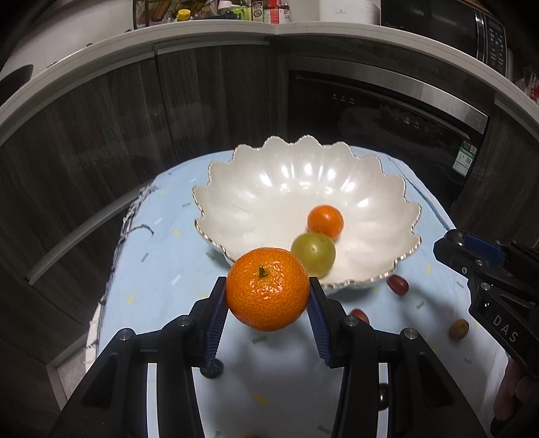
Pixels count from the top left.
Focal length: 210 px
the small orange at pixel <268, 286> width estimate: 4.3 centimetres.
farther from lens, the small orange at pixel <268, 286> or the light blue cloth: The light blue cloth.
3D dist the light blue cloth at pixel <276, 388> to the white scalloped bowl at pixel <259, 198>: 25.6 centimetres.
